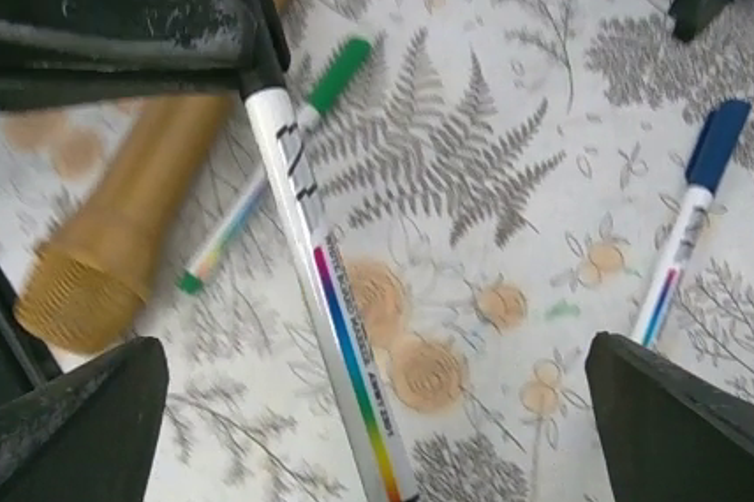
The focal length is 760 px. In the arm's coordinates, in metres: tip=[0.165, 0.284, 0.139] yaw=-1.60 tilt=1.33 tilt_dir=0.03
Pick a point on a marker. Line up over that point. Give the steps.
Marker: at (726, 118)
Going straight down, the gripper lands at: (471, 477)
Gap right in the image ~ 0.108 m
Gap up in the image ~ 0.129 m
Image right, in the arm's axes = (cos(yaw), sin(yaw)) = (cos(-1.60), sin(-1.60)) = (-0.029, -1.000)
Image up, in the arm's axes = (-sin(yaw), cos(yaw)) = (1.000, -0.029)
Move = gap right * image right + gap up * image up = 0.108 * (-0.029, -1.000) + 0.129 * (1.000, -0.029) = (0.126, -0.112) m
New position = tip + move = (0.165, 0.284) + (0.126, -0.112) = (0.291, 0.172) m
Distance to move = sqrt(0.126**2 + (-0.112)**2) = 0.169 m
Lined up before moving (within 0.02 m)? 0.169 >= 0.02, so no
